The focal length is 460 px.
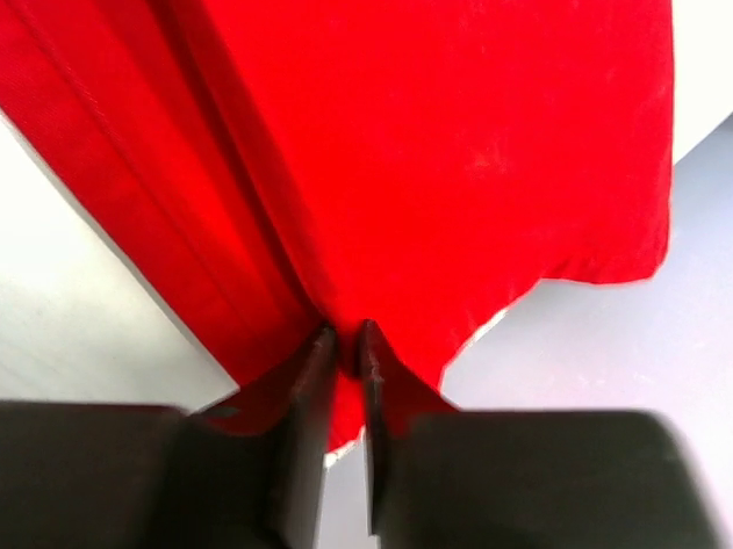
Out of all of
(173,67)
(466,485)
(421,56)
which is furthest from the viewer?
(421,56)

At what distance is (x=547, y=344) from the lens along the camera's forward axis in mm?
218

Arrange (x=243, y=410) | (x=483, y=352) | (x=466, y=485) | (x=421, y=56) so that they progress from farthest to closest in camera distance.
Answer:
1. (x=483, y=352)
2. (x=421, y=56)
3. (x=243, y=410)
4. (x=466, y=485)

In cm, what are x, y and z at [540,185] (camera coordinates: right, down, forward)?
(6.6, -3.4, 17.2)

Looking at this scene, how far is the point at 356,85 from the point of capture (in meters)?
0.122

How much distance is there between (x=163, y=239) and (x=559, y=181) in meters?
0.144

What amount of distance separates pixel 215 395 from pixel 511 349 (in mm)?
142

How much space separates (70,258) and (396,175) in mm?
89

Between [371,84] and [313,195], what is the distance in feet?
0.112

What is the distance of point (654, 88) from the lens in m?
0.180

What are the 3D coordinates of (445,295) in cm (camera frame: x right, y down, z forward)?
(2.9, 0.8, 16.6)

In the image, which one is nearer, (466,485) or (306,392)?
(466,485)

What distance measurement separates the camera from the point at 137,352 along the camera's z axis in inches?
4.78

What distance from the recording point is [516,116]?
154 mm

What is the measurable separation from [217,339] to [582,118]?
0.152 meters

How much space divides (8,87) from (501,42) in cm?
12.8

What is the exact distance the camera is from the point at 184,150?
0.346 feet

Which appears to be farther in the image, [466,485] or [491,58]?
[491,58]

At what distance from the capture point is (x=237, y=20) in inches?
3.93

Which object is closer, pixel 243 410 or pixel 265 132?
pixel 243 410

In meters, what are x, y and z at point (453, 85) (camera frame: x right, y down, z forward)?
(0.026, -0.057, 0.137)

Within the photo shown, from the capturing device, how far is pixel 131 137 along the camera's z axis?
3.87 inches

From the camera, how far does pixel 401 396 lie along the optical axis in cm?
8.6
